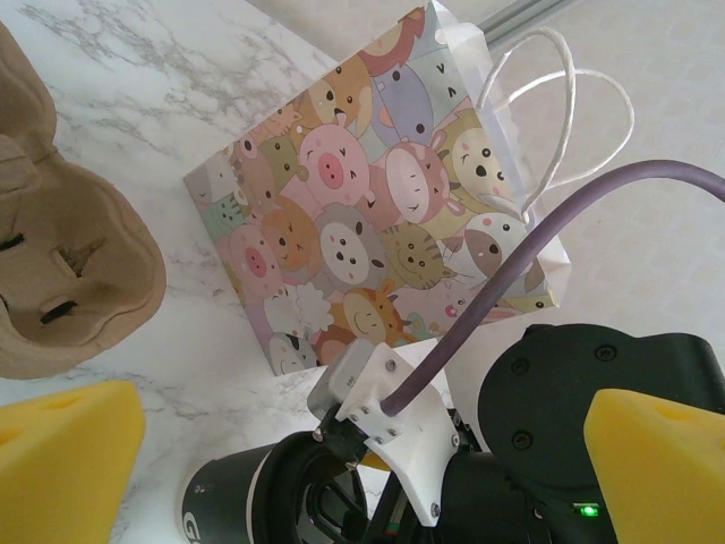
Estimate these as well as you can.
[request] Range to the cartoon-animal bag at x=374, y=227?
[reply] Its depth is about 0.322 m.
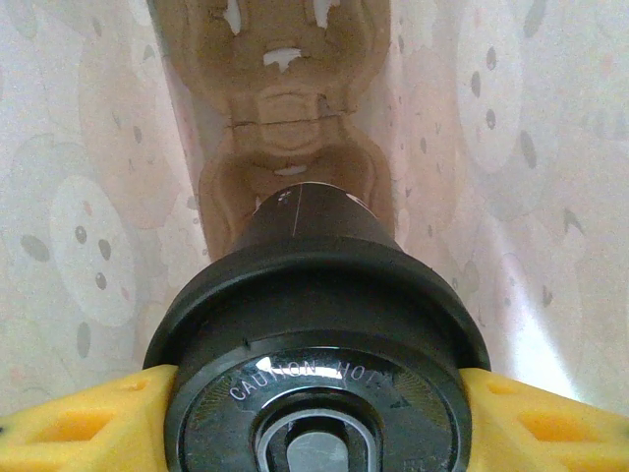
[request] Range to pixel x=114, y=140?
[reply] Its depth is about 0.145 m.
